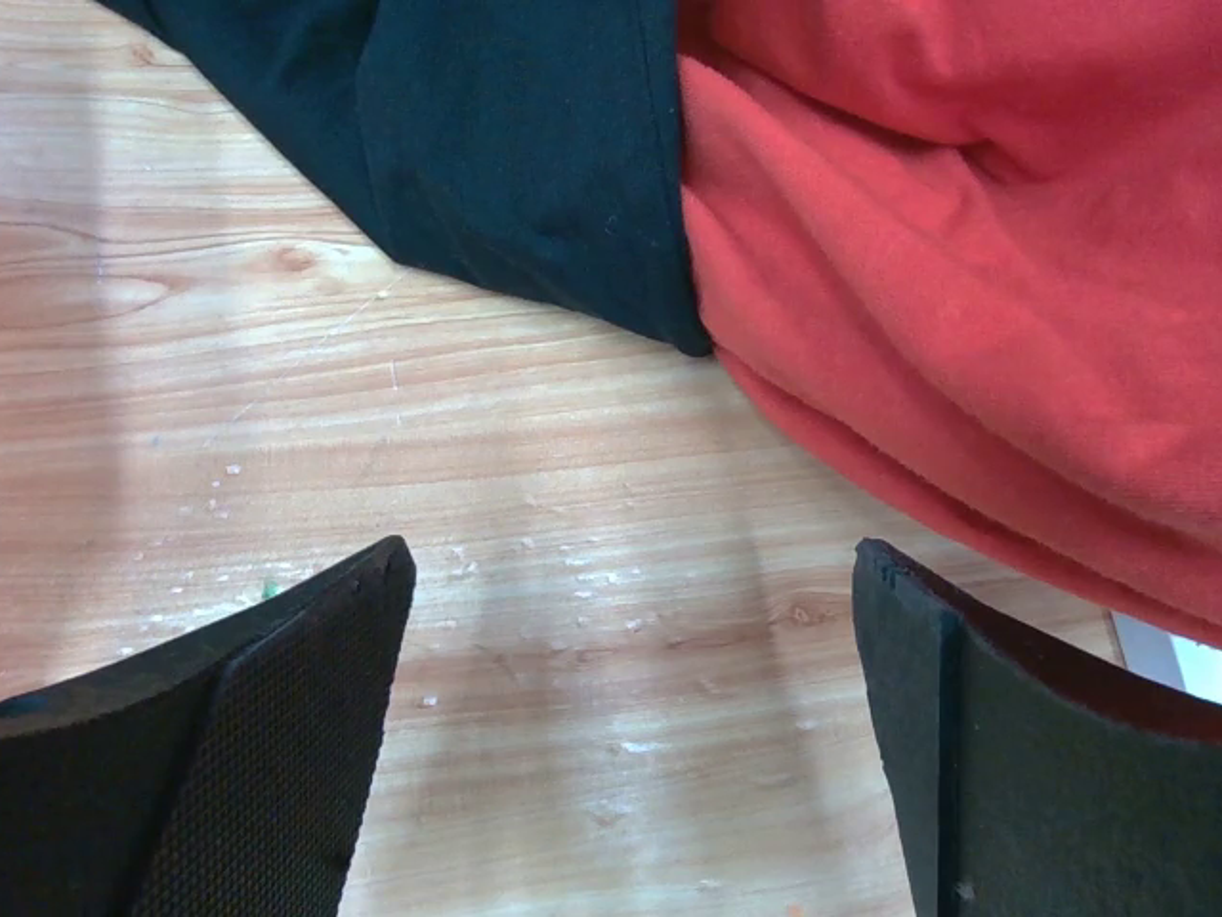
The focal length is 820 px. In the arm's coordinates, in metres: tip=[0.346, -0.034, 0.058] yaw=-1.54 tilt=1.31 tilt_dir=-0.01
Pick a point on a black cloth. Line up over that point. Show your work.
Black cloth: at (474, 115)
Going straight down, the gripper lands at: (608, 624)
Offset right in the picture ≈ -0.039 m
Offset up in the picture ≈ 0.099 m
Picture right, in the arm's axes = (cos(yaw), sin(yaw)) = (cos(-1.54), sin(-1.54)) = (0.031, -1.000)
Picture up, in the arm's axes = (-sin(yaw), cos(yaw)) = (1.000, 0.031)
Move = offset right * picture right + offset up * picture up = -0.039 * (0.031, -1.000) + 0.099 * (1.000, 0.031) = (0.098, 0.042) m
New position = tip + move = (0.346, -0.034) + (0.098, 0.042) = (0.444, 0.008) m
Distance to move = sqrt(0.098^2 + 0.042^2) = 0.107 m
Lined up already (within 0.02 m)? 0.107 >= 0.02, so no
